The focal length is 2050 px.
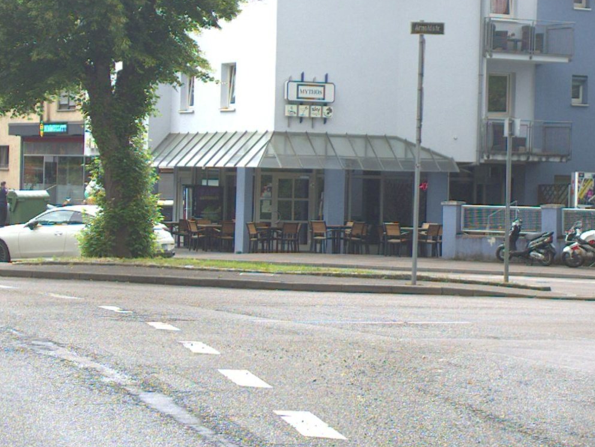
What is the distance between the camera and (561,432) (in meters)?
13.4

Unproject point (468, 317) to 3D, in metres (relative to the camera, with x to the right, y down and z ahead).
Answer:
(2.18, 1.18, 26.28)

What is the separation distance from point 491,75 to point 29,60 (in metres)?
22.4

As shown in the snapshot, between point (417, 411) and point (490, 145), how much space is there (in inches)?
1753

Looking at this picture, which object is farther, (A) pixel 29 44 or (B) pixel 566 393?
(A) pixel 29 44

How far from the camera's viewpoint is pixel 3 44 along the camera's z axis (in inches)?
1493

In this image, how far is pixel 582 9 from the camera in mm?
61013

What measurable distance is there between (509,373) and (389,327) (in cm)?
612

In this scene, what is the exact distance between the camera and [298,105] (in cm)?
5648

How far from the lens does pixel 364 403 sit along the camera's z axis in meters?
14.7

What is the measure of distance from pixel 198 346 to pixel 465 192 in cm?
4037

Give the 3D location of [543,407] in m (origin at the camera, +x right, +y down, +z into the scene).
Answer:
(1.78, 1.32, 14.96)

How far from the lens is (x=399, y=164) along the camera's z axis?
6027 centimetres

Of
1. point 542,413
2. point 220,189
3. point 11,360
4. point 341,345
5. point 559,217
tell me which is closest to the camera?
point 542,413

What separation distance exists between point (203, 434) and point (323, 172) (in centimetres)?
4875

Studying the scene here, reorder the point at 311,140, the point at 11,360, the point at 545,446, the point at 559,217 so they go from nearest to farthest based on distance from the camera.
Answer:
the point at 545,446, the point at 11,360, the point at 559,217, the point at 311,140

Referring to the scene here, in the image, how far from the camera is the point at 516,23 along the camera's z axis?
197 ft

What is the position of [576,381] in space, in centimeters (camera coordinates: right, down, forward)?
(234, 131, 1730)

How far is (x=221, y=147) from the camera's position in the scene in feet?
195

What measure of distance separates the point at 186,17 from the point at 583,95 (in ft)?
80.6

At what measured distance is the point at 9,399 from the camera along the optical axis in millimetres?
14246

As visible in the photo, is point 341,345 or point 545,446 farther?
point 341,345

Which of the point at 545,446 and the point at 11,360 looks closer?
the point at 545,446
